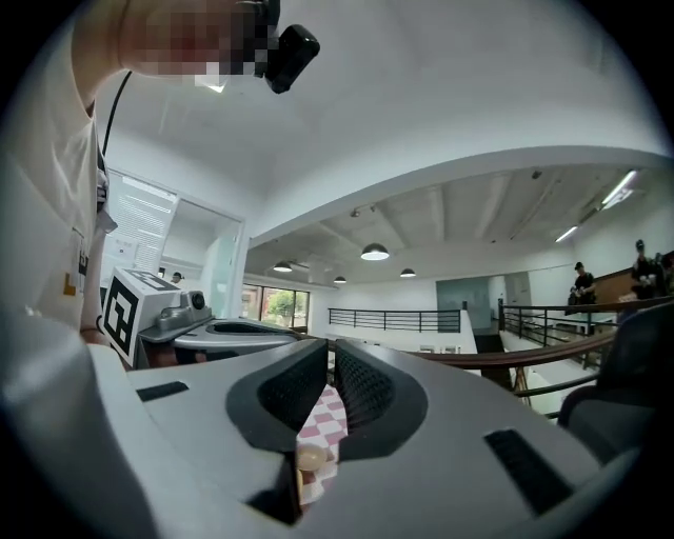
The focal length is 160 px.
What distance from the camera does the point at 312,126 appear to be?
186.1 centimetres

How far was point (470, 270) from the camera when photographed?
4925mm

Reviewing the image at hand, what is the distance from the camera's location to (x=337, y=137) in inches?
61.43

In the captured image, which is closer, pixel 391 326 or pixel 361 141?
pixel 361 141

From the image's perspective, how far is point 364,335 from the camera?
691.6cm

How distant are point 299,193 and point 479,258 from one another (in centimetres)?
665.0

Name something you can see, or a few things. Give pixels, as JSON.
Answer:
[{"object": "bowl", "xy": [312, 457]}]

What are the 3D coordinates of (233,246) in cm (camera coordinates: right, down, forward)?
(-141.0, -24.6, 206.7)

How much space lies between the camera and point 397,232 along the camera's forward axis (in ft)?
16.164

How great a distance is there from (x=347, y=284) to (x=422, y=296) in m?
3.643

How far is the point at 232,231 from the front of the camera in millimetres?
2145

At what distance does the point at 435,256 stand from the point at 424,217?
2.451 metres

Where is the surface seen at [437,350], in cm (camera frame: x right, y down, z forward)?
(404.2, 330.3, 506.0)

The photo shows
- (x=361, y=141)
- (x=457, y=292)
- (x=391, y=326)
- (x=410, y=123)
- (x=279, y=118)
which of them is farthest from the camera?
(x=391, y=326)

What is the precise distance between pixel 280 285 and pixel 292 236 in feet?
7.162

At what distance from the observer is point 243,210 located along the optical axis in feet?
7.020

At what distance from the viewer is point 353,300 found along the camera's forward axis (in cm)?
771.6

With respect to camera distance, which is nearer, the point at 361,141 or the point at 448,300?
the point at 361,141
